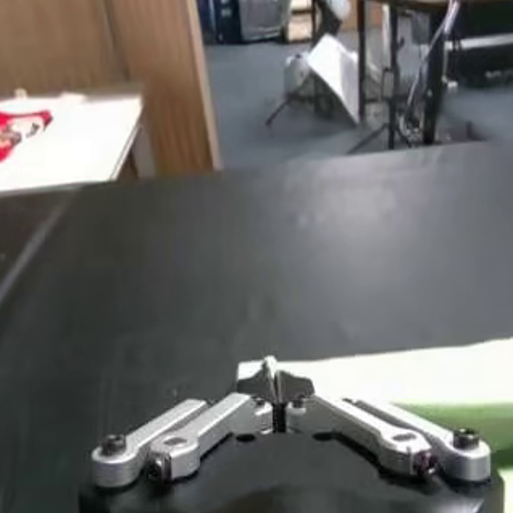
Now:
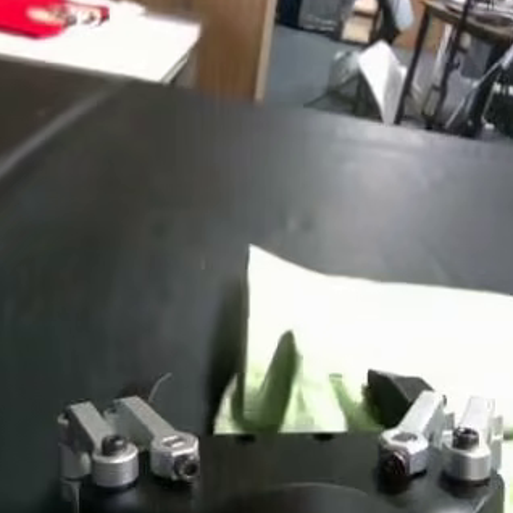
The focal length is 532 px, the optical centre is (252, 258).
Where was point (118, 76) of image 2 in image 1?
[71, 186]
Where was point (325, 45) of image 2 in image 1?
[274, 53]
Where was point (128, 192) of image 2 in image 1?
[100, 321]
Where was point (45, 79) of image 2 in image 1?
[4, 213]
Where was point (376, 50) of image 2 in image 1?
[323, 46]
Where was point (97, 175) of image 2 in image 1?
[68, 310]
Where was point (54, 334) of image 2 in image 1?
[55, 509]
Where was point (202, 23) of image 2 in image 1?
[143, 88]
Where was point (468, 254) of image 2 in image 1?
[432, 285]
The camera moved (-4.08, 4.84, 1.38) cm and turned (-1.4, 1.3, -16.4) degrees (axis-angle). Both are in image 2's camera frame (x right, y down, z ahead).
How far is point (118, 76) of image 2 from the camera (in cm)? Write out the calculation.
Match in image 1: (71, 186)
Lens distortion: small
Without the rotation = (71, 186) rotated by (1.4, -1.3, 16.4) degrees = (87, 122)
Parallax in y = 122 - 76 = 46 px
Pixels from centre = 122 - 258 = -136 px
Depth = (focal length * move down - pixels from centre * move ahead) / parallax = (532 * 4.84 - (-136) * 1.38) / 46 = (2574.88 - (-187.68)) / 46 = 2762.56 / 46 = 60.1 cm
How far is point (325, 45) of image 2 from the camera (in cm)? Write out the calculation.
Match in image 1: (274, 53)
Lens distortion: small
Without the rotation = (274, 53) rotated by (1.4, -1.3, 16.4) degrees = (321, 52)
Parallax in y = 52 - 45 = 7 px, too small to triangulate
Depth ≈ 539.1 cm
